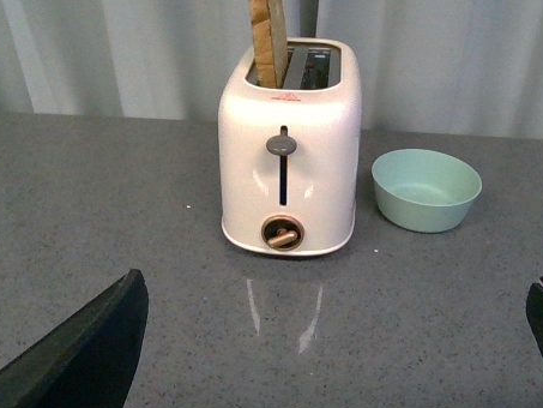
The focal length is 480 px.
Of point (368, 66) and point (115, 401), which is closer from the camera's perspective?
point (115, 401)

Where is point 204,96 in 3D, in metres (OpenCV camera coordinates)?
(-0.103, -0.166, 0.740)

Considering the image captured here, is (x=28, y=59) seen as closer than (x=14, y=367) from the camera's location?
No

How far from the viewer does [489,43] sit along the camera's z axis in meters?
0.637

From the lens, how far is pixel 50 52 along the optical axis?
0.707 meters

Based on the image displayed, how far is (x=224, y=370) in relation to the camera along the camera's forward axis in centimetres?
36.7

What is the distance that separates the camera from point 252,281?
44.9 cm

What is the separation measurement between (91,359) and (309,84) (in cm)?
40.1

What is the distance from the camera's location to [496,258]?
0.473m

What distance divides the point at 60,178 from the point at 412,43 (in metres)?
0.498

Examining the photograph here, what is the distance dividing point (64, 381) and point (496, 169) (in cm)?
65.8

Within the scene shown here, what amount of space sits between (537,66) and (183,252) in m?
0.543

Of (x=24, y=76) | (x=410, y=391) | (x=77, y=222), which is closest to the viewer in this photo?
(x=410, y=391)

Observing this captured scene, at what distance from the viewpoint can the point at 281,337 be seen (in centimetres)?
39.3

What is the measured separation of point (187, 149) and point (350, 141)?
332 millimetres

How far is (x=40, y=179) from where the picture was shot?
2.009ft

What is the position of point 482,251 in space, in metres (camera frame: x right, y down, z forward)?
(0.216, 0.049, 0.483)

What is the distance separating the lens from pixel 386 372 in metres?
0.364

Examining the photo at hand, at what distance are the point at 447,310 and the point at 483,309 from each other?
0.108 ft

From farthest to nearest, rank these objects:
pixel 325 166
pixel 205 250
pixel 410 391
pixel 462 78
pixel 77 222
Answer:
pixel 462 78 > pixel 77 222 > pixel 205 250 > pixel 325 166 > pixel 410 391

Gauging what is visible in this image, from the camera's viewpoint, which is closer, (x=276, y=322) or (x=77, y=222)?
(x=276, y=322)

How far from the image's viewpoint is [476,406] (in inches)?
13.32

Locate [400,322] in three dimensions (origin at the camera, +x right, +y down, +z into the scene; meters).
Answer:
(0.110, 0.100, 0.405)
